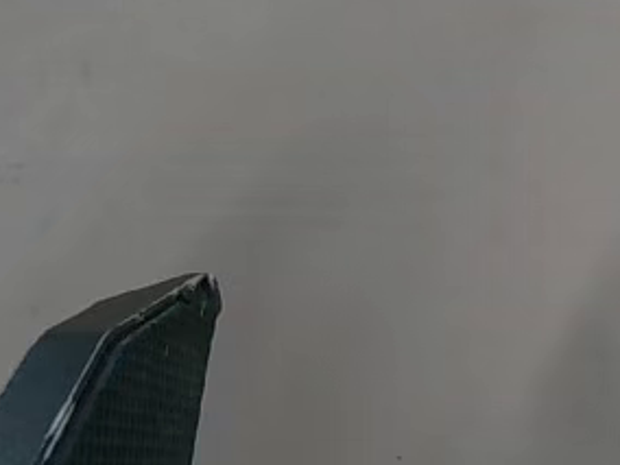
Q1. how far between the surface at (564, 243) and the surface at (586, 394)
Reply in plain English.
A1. Best guess: 2.9 centimeters.

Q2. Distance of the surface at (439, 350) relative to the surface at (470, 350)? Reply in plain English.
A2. Around 0.6 centimeters, point to point.

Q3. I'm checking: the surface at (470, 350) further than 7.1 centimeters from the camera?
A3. yes

